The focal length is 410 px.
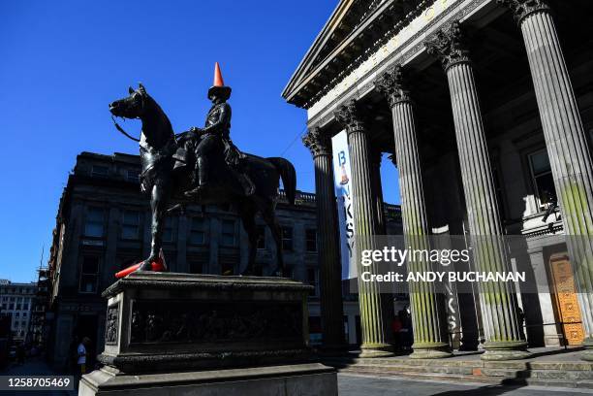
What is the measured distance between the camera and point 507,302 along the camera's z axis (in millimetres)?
11438

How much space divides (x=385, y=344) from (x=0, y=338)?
2576 cm

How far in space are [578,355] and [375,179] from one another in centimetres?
1206

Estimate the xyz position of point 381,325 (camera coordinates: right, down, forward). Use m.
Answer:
(3.26, 4.90, 15.74)

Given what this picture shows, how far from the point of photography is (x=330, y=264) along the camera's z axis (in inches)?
761

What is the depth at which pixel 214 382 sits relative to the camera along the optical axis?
494 cm

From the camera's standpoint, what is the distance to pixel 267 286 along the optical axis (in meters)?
5.97

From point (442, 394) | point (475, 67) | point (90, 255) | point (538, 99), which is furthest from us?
point (90, 255)

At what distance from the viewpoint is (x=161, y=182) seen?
6.09m

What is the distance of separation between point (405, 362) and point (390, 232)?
28.1 meters

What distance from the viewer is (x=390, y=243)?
1877cm

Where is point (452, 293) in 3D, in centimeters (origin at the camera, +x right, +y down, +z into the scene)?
(761, 467, 2005)

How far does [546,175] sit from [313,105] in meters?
11.4

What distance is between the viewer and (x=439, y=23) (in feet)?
48.3

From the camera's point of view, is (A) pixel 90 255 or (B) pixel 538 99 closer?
(B) pixel 538 99

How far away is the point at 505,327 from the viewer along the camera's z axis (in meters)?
11.2

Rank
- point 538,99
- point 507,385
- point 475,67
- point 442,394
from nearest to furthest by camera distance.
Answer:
point 442,394
point 507,385
point 538,99
point 475,67

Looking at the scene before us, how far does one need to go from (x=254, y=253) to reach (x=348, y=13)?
1536 centimetres

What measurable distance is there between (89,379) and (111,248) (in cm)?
2695

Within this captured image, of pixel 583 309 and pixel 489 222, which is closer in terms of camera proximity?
pixel 583 309

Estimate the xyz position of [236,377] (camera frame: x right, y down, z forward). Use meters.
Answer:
(-0.74, 2.23, 5.10)

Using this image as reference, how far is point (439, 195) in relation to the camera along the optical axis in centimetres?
2233
